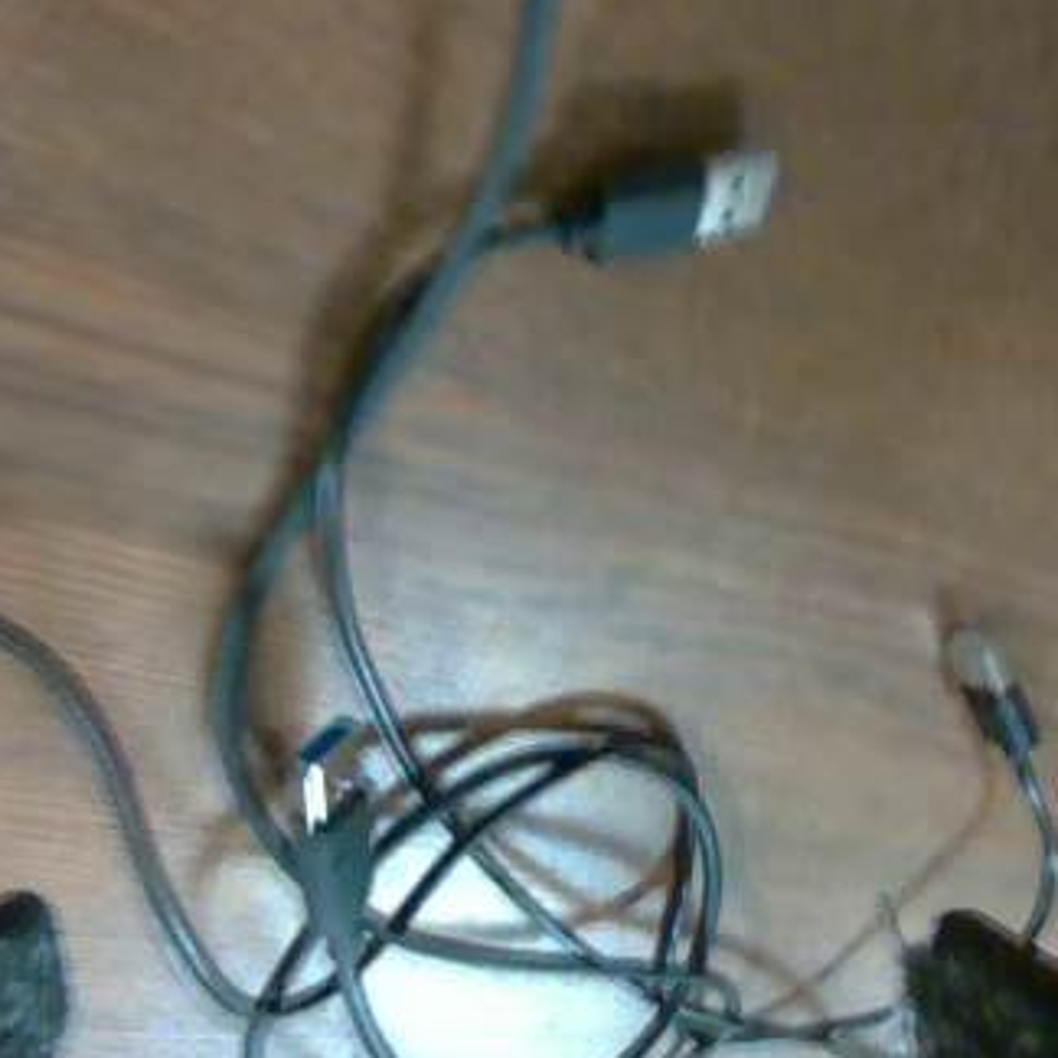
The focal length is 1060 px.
Planning a pinch grasp on the plug at 680,207: how wide is it? Reply in plain English.
Somewhere near 1.2 cm.

